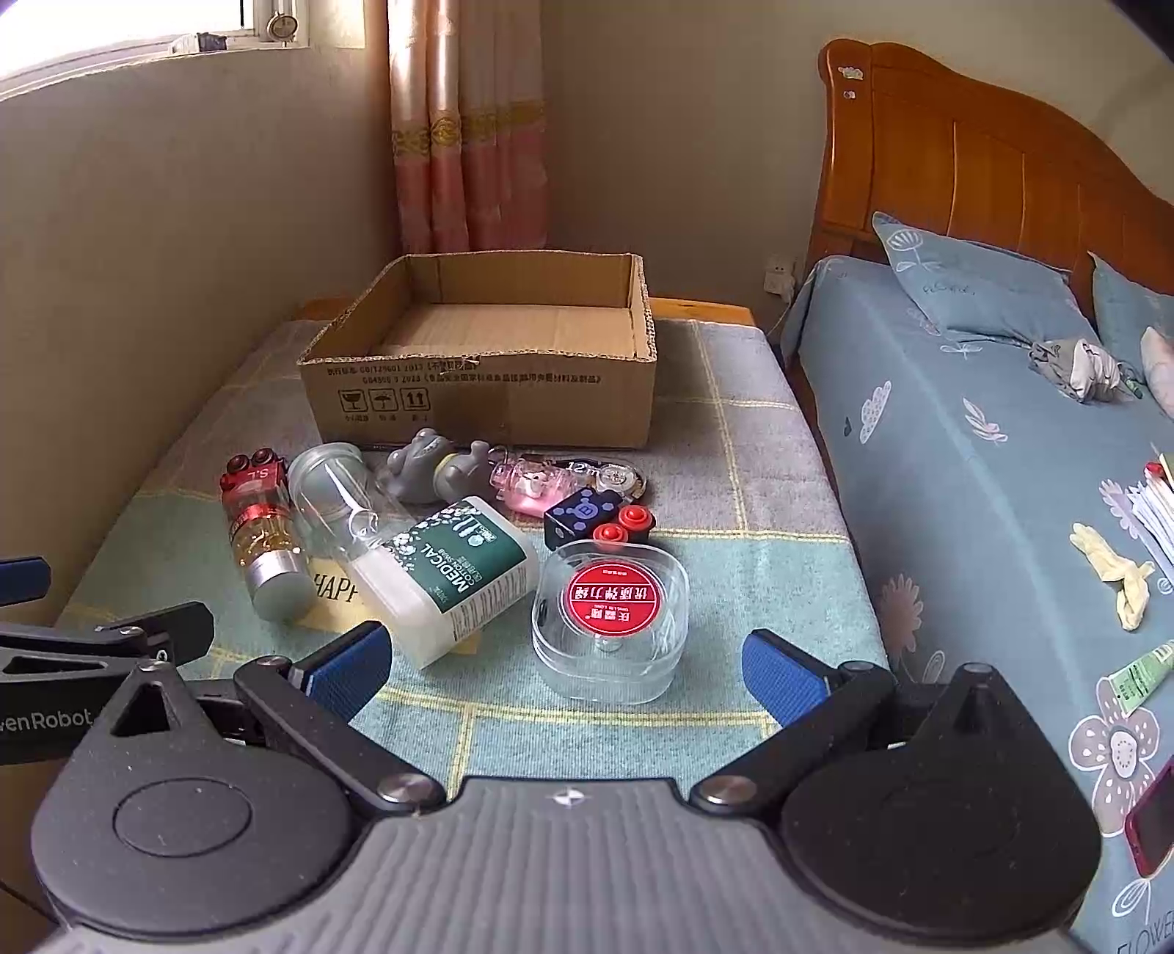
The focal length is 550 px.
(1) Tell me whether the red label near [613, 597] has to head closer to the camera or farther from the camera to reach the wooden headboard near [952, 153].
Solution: Farther
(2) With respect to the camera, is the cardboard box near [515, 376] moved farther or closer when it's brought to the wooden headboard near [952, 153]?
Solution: Farther
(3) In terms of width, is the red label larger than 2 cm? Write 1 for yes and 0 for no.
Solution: 1
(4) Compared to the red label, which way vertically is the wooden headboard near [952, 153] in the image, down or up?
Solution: Up
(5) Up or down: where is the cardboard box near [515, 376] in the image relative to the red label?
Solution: Up
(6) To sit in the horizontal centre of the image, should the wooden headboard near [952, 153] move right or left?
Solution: Left
